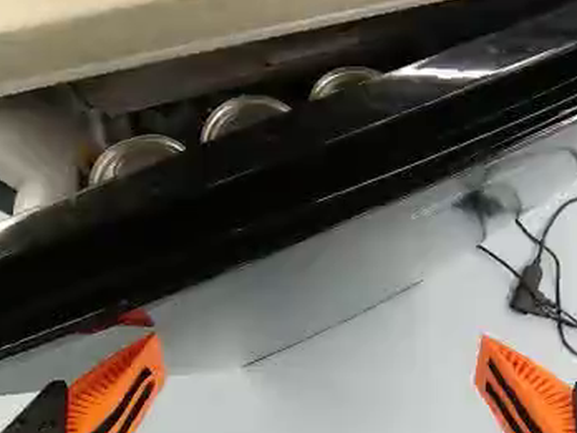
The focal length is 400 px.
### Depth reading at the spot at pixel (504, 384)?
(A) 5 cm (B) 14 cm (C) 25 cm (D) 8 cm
(B)

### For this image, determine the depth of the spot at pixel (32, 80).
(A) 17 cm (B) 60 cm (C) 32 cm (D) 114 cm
(A)

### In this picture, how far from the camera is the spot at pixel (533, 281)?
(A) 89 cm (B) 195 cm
(A)

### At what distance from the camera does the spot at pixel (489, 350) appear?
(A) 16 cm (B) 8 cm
(A)

